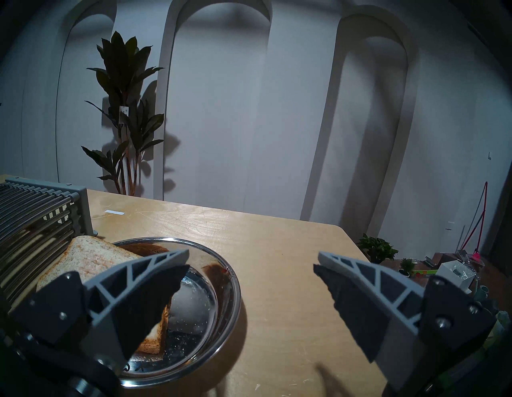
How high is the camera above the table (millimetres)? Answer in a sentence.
The camera is at 194 mm.
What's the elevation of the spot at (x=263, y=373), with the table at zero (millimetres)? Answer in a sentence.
Its height is 0 mm.
